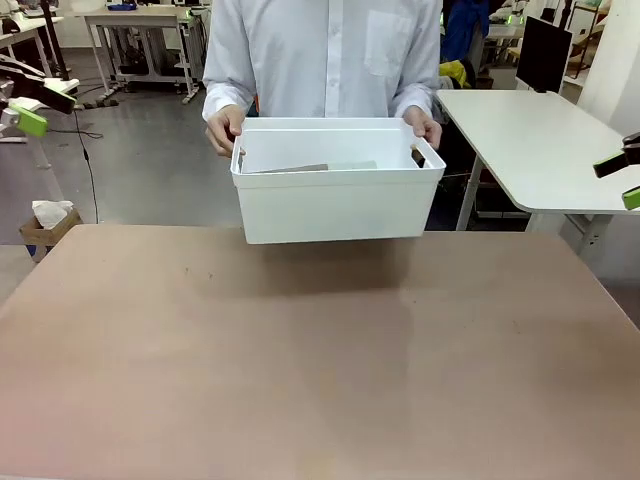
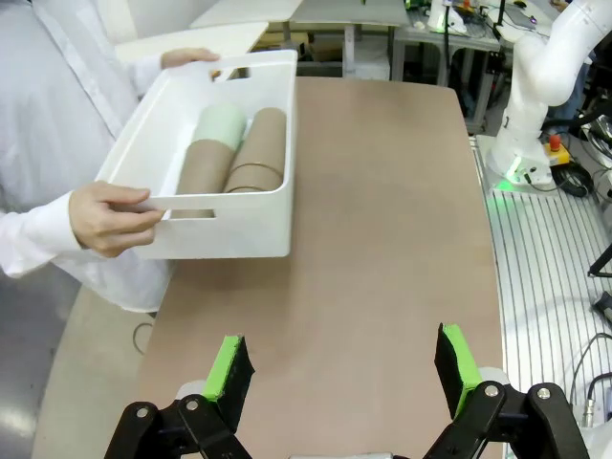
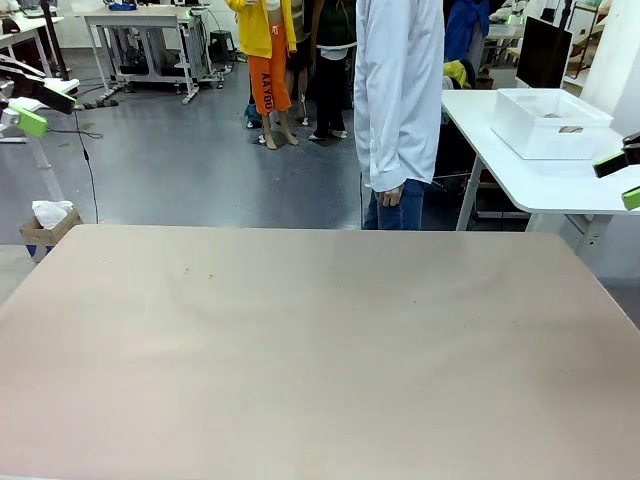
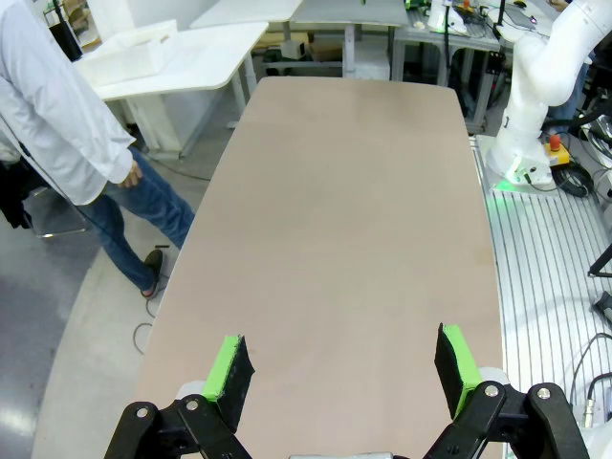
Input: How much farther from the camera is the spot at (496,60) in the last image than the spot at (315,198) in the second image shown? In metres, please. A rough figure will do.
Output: 0.93
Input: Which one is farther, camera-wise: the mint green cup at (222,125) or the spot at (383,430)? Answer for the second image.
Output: mint green cup at (222,125)
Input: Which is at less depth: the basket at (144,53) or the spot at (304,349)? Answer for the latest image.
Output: spot at (304,349)
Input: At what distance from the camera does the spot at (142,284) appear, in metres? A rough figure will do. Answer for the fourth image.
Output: 1.52
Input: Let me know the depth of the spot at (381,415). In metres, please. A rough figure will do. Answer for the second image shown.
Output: 0.45
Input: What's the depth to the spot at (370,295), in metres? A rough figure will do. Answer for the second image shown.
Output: 0.57
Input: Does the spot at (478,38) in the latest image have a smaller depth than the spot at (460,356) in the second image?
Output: no
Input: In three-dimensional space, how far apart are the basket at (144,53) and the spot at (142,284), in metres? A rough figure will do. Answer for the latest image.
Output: 1.03
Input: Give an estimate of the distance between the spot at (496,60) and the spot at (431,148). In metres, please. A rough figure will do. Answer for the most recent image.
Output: 1.43
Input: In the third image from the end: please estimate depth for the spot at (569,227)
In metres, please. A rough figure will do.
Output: 0.78
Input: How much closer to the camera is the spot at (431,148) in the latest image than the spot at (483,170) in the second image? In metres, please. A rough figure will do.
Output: 0.14
